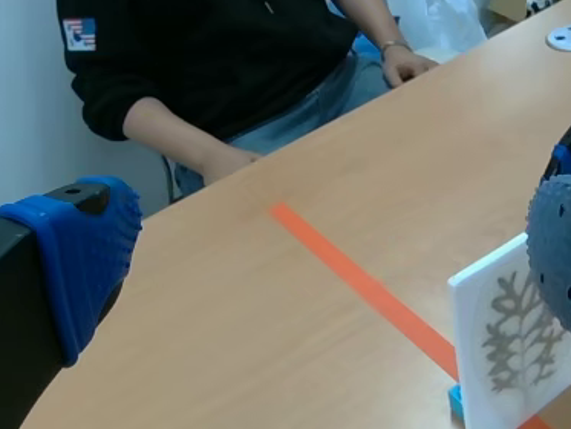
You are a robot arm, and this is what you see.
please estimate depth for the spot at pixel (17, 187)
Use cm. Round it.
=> 98 cm.
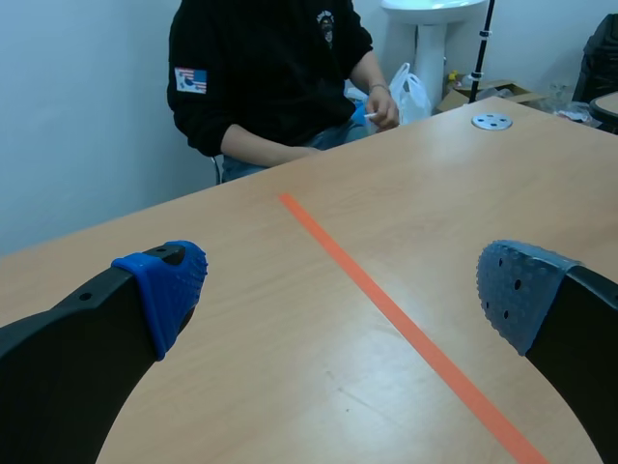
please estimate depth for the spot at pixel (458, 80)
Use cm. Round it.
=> 246 cm.
